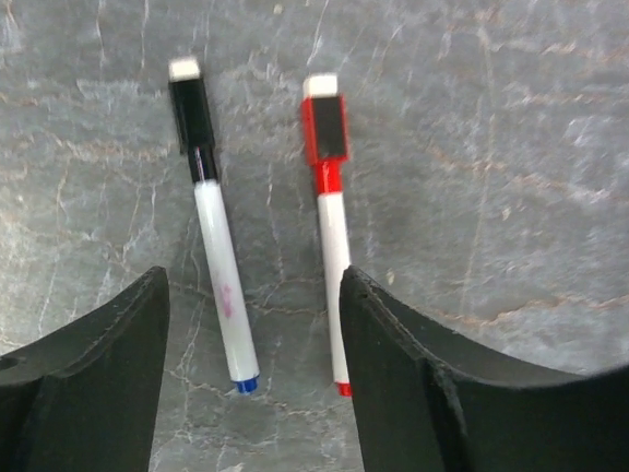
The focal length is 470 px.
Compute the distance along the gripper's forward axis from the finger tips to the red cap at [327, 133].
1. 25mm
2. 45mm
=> 2
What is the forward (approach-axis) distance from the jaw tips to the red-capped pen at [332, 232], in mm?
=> 22mm.
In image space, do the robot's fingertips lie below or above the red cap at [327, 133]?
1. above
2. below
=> 2
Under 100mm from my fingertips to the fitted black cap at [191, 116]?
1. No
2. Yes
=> 2
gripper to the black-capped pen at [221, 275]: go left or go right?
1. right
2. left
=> 2
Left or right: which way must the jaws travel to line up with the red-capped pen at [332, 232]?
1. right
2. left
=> 1
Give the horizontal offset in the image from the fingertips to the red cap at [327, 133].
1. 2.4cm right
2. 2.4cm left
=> 1
